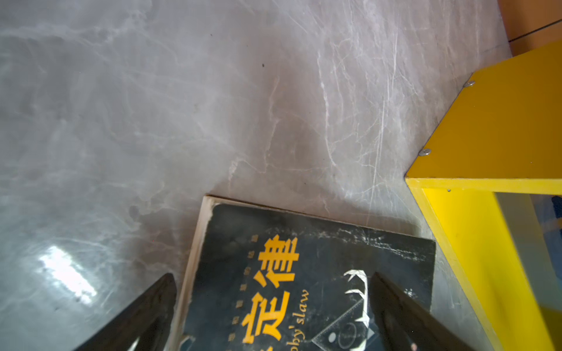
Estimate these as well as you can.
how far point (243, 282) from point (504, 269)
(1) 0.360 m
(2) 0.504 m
1
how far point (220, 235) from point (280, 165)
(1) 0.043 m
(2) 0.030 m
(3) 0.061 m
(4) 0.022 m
3
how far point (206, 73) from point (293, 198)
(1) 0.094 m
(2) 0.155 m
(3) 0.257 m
1
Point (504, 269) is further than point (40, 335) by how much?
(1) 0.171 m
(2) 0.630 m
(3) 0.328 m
1
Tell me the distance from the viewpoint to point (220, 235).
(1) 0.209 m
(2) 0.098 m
2
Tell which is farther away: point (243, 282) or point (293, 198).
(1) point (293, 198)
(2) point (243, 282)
1
